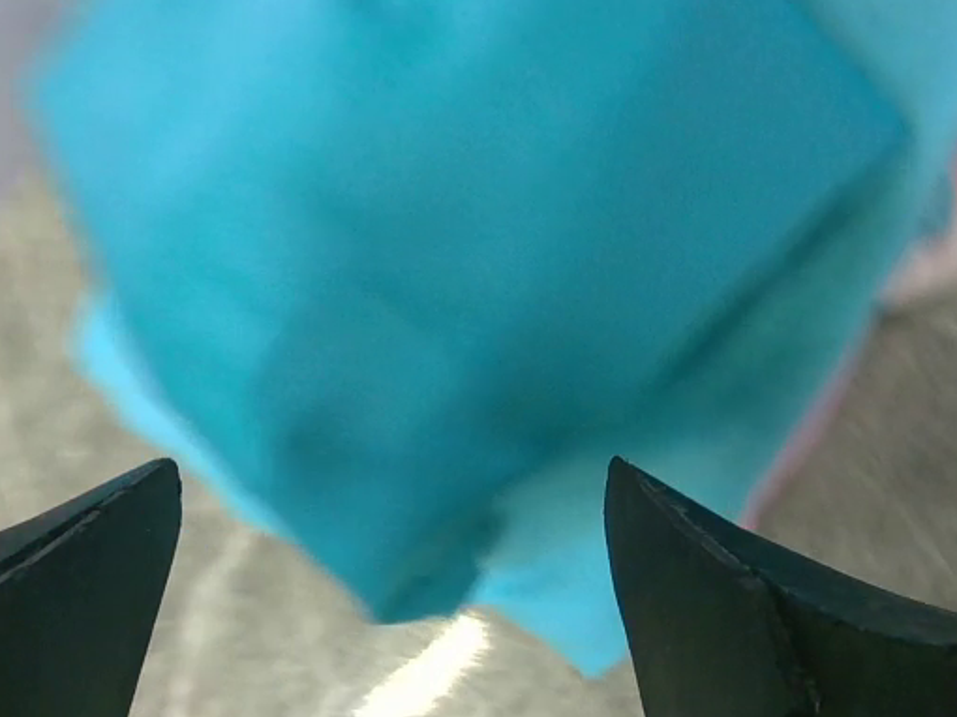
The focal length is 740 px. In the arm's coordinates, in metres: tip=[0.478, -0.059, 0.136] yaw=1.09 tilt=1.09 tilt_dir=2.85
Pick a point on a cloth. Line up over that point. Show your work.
Cloth: pixel (451, 226)
Going straight down, the gripper lands at: (444, 490)
Gap right in the picture ~ 0.009 m
Gap up in the picture ~ 0.060 m
Picture right, in the arm's axes = (cos(yaw), sin(yaw)) = (cos(1.09), sin(1.09)) = (0.462, 0.887)
Picture up, in the arm's axes = (-sin(yaw), cos(yaw)) = (-0.887, 0.462)
Move = gap right * picture right + gap up * picture up = 0.009 * (0.462, 0.887) + 0.060 * (-0.887, 0.462) = (-0.049, 0.036) m
Goal = tip + move = (0.478, -0.059) + (-0.049, 0.036) = (0.429, -0.023) m
Distance to move = sqrt((-0.049)**2 + 0.036**2) = 0.061 m
Lined up before the move (within 0.02 m)? 0.061 >= 0.02, so no
